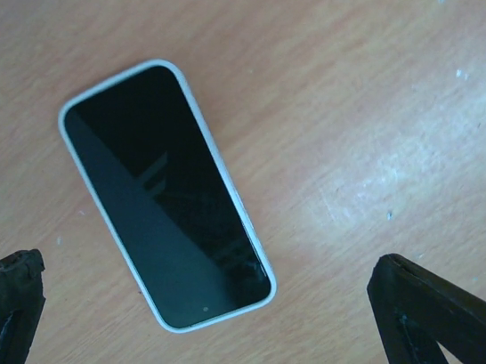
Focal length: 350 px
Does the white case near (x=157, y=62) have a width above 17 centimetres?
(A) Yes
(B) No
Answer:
(B)
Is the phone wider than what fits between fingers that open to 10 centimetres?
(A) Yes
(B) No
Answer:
(B)
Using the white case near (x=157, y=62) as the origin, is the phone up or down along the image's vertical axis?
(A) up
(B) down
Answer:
(B)
